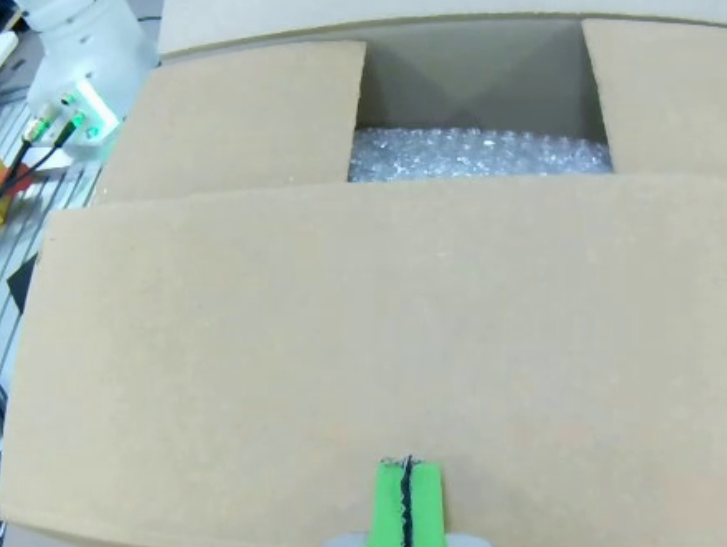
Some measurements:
Need depth of pixel (x=156, y=408) from the camera. I need it in cm. Roughly is fine. 17
Any idea how far pixel (x=447, y=503) is from pixel (x=265, y=511) (cm)? Roughly is fine. 5
What distance separates pixel (x=371, y=241) from pixel (x=118, y=123) (cm)? Roughly is fine. 60
Which is further off, pixel (x=265, y=511) or pixel (x=383, y=55)? pixel (x=383, y=55)
